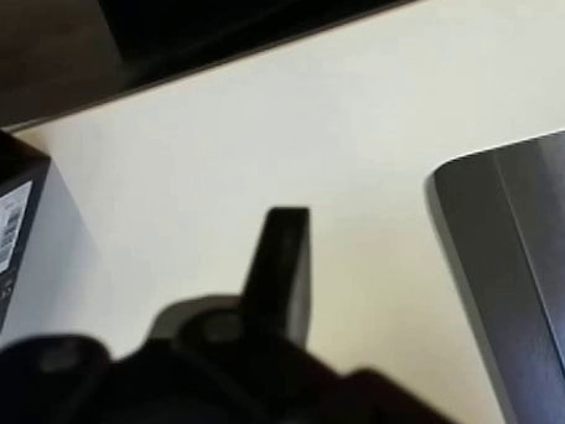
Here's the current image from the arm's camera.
Query: Length of the straight line joining the stainless sink at pixel 492,259 and point 507,45?
1. 29 centimeters
2. 17 centimeters
3. 48 centimeters
Result: 2.
Query: Length of the straight line joining point 449,352 and point 37,275?
1. 51 centimeters
2. 26 centimeters
Result: 2.
Query: Length of the straight line joining point 435,133 and point 389,275?
1. 2 centimeters
2. 4 centimeters
3. 9 centimeters
4. 17 centimeters
Result: 3.
Query: If I'm looking through this camera, how far away is the stainless sink at pixel 492,259?
1. 55 centimeters
2. 110 centimeters
Result: 1.
Query: what depth is point 449,352 at
1. 50 centimeters
2. 79 centimeters
Result: 1.
Query: What depth does the camera see point 389,275 at?
1. 183 centimeters
2. 95 centimeters
3. 352 centimeters
4. 49 centimeters
Result: 4.
Query: closer to camera: point 507,45 or point 24,386?
1. point 507,45
2. point 24,386
Result: 2.
Query: Where along the depth axis is point 45,346, counting from the camera?
1. 11 centimeters
2. 33 centimeters
3. 19 centimeters
Result: 1.
